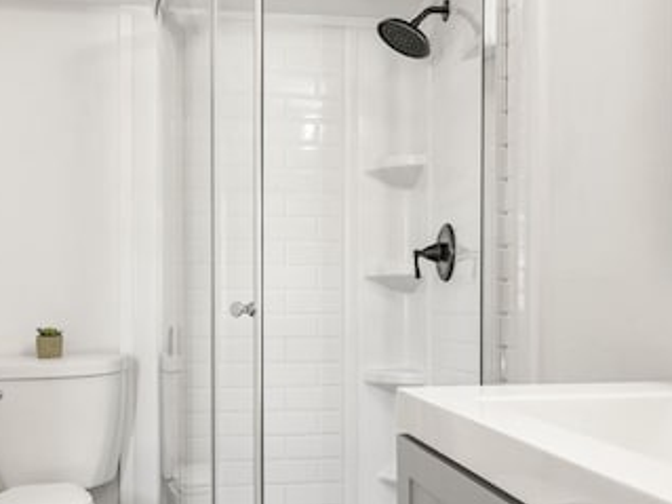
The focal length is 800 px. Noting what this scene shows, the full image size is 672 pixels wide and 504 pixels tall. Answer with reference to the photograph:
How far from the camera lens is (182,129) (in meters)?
2.17

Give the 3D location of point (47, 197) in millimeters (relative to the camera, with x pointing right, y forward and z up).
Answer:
(-944, 2626, 176)

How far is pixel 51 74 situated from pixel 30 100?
0.11 metres

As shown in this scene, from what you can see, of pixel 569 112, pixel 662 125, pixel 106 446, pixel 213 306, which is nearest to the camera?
pixel 662 125

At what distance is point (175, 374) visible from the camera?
7.15ft

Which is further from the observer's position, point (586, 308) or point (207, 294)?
point (207, 294)

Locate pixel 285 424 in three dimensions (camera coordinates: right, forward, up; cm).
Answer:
(-13, 198, -43)

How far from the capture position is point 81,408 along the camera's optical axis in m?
2.37

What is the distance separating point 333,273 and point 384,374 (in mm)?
279

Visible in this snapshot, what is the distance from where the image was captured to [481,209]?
1.93 meters

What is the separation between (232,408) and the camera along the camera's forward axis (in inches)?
79.0

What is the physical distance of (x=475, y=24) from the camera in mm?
1966

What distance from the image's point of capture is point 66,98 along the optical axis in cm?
266

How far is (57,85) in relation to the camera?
2656mm

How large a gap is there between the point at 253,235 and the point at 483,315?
0.59 metres

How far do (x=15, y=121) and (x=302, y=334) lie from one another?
1315 mm

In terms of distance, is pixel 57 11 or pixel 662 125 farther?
pixel 57 11

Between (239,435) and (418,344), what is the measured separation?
0.51 metres

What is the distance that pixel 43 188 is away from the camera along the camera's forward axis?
263 cm

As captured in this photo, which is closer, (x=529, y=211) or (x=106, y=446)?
(x=529, y=211)

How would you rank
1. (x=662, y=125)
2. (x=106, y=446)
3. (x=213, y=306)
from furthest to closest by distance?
(x=106, y=446)
(x=213, y=306)
(x=662, y=125)

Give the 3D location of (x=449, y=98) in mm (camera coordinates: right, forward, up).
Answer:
(271, 1955, 364)

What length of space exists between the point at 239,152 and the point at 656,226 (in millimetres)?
1018
